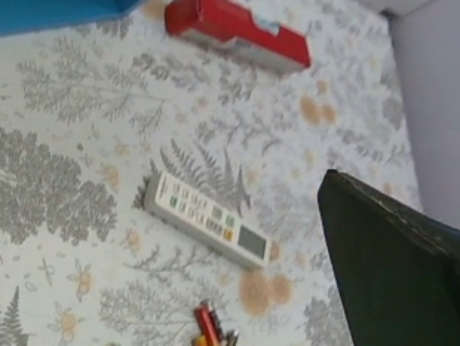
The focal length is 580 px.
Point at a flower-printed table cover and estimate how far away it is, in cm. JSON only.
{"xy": [70, 116], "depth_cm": 50.6}
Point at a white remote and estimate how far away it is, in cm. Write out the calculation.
Position in the image: (172, 199)
Opposite edges: (198, 239), (219, 205)
Size in pixels = √((219 - 198)² + (239 - 205)²) = 40 px
Physical size ≈ 3.8 cm
Distance = focal length · physical size / size in pixels = 580 · 3.8 / 40 = 55.1 cm
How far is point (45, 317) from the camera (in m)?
0.432
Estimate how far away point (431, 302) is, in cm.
9.3
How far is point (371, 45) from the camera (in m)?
0.910
